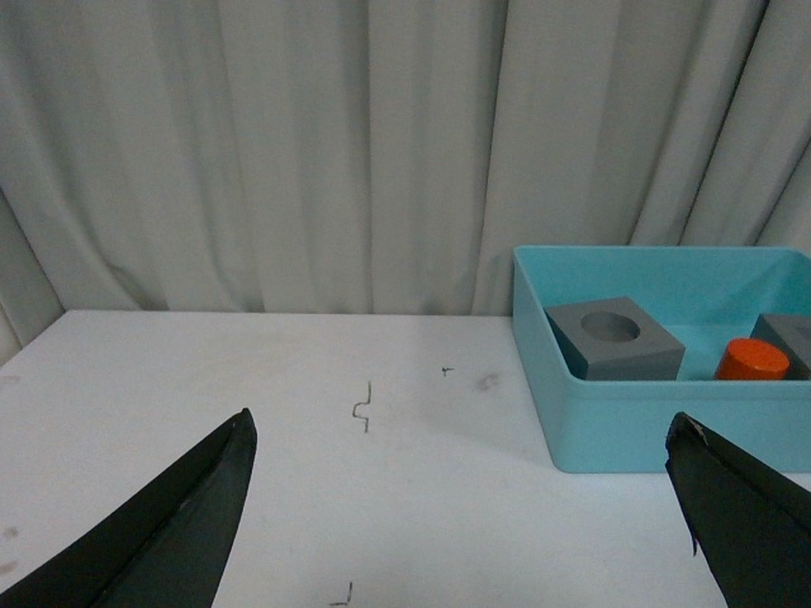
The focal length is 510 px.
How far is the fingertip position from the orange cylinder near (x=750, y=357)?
about 0.416 m

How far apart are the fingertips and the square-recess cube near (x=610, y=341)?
about 0.392 m

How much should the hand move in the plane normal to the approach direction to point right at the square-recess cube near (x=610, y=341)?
0.176 m right, 0.180 m down

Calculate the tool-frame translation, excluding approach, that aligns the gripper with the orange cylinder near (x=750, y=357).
0.276 m right, 0.170 m down

